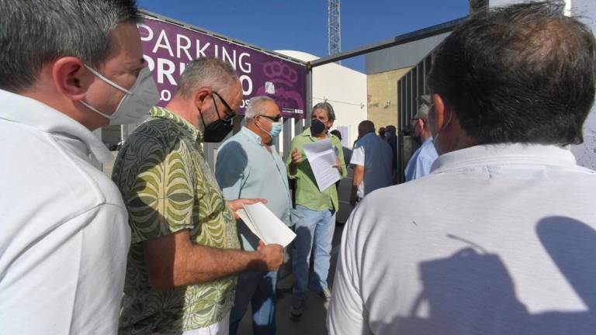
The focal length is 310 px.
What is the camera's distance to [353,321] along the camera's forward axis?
88 centimetres

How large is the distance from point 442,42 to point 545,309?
0.75m

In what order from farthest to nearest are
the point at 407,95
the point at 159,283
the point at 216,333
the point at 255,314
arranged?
the point at 407,95 > the point at 255,314 > the point at 216,333 > the point at 159,283

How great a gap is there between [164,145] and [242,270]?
0.64 metres

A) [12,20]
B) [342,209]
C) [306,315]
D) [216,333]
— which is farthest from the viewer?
[342,209]

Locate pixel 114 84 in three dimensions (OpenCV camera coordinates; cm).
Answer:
(-53, -24, 89)

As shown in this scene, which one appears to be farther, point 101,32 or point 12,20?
point 101,32

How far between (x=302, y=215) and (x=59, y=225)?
8.95ft

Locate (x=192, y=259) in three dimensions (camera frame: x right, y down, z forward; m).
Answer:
(-0.41, 0.35, 1.18)

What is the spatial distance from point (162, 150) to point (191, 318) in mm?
715

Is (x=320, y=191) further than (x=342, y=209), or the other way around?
(x=342, y=209)

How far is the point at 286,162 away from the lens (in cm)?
351

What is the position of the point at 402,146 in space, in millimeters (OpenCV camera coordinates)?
(1891, -387, 5598)

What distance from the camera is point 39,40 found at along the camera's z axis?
2.24 ft

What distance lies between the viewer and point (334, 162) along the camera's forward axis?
3297mm

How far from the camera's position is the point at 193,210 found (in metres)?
1.31

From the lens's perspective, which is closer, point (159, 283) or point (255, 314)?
point (159, 283)

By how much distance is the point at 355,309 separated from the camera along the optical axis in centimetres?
87

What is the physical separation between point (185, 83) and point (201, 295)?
107 cm

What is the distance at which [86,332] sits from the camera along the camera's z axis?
1.95 feet

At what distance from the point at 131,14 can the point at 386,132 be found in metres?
7.06

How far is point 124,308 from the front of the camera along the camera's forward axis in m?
1.31

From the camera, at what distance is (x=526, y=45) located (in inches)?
28.3
